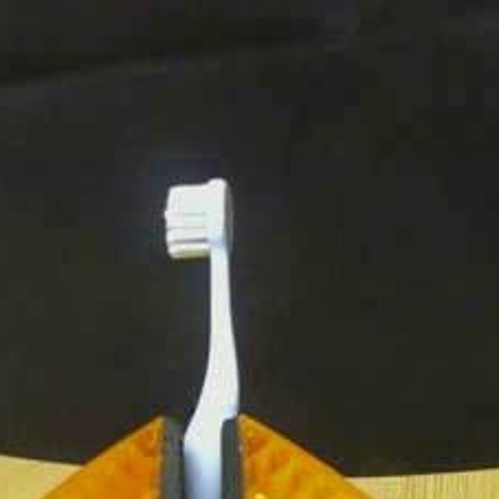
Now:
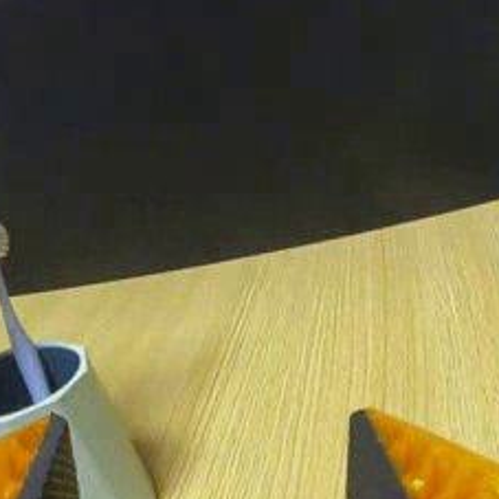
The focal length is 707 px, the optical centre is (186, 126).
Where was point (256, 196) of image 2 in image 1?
[452, 416]
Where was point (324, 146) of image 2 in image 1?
out of view
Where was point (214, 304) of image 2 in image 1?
out of view
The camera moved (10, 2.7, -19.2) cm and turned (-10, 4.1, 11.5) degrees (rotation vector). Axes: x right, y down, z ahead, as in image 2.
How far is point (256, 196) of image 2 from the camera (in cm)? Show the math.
Same point in image 1: (452, 416)
Lens distortion: too large to triangulate
Estimated depth ≈ 59.4 cm
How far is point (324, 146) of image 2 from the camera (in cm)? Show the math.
Same point in image 1: out of view, so can't triangulate
Estimated depth ≈ 56.0 cm
